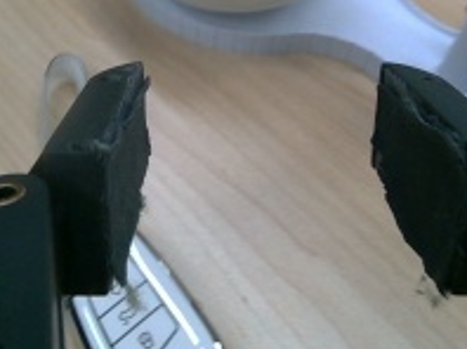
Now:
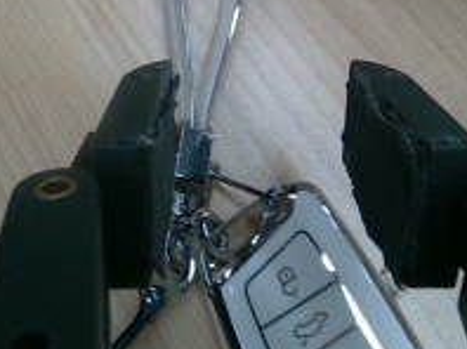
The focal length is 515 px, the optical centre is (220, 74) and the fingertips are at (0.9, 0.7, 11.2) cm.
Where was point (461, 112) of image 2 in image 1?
[238, 176]
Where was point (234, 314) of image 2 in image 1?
[93, 342]
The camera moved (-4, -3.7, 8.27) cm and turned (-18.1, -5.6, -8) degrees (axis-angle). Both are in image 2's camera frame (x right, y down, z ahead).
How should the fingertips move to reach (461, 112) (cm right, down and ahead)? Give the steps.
Same point in image 1: (238, 176)
Lens distortion: small
With the camera's turn undone = (238, 176) rotated by (18.1, 5.6, 8) degrees = (285, 17)
Disparity in x = 285 - 461 = -176 px
Pixels from centre = 285 - 220 = 65 px
Depth = (focal length * move right - pixels from centre * move ahead) / disparity = (515 * (-4) - 65 * 8.27) / (-176) = (-2060 - 537.55) / (-176) = -2597.55 / (-176) = 14.8 cm
Right of the camera = (x - centre x) * depth / focal length = (461 - 220) * 14.8 / 515 = 6.9 cm
Down from the camera = (y - centre y) * depth / focal length = (112 - 74) * 14.8 / 515 = 1.1 cm
Offset = (right, down, depth) - fingertips = (6.9, 1.1, 14.8) - (0.9, 0.7, 11.2) = (6.0, 0.4, 3.6) cm
Would closing now pinch that exact spot? no
